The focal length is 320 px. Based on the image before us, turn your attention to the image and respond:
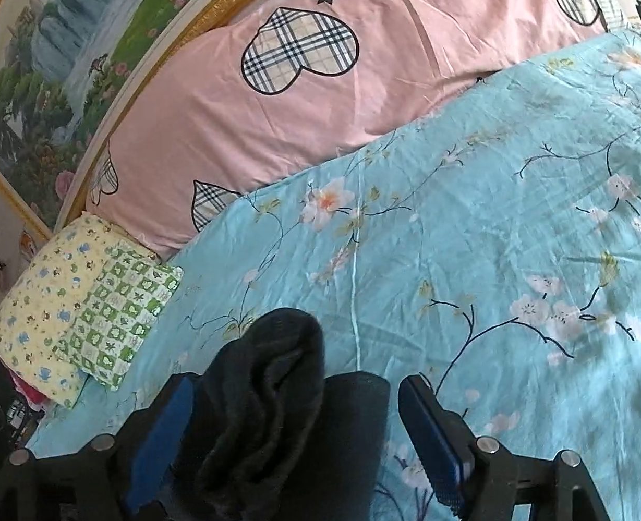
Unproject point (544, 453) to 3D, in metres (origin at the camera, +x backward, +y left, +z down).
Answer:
(-0.104, -0.110, 0.086)

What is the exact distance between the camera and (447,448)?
0.228 ft

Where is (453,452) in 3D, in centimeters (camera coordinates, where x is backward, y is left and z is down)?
(-6.7, -3.6, 4.8)

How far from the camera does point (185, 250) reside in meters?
0.740

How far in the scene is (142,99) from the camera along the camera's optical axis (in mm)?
581

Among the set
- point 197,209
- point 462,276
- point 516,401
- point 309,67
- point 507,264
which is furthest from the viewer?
point 197,209

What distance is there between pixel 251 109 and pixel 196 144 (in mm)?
142

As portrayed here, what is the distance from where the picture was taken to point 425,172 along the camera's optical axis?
37.3 centimetres

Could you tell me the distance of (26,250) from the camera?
1.384 meters

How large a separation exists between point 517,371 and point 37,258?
1074 millimetres

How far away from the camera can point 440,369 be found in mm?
184

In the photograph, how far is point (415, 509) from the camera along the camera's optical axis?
0.406ft

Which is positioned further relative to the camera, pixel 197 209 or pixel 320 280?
pixel 197 209

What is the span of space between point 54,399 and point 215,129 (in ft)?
2.413

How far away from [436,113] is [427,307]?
1.201ft

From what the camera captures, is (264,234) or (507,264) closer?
(507,264)

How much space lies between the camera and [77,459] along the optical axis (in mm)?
52

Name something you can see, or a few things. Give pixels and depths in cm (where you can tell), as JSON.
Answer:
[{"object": "framed painting", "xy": [79, 53]}, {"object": "pants", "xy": [267, 408], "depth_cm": 14.1}]
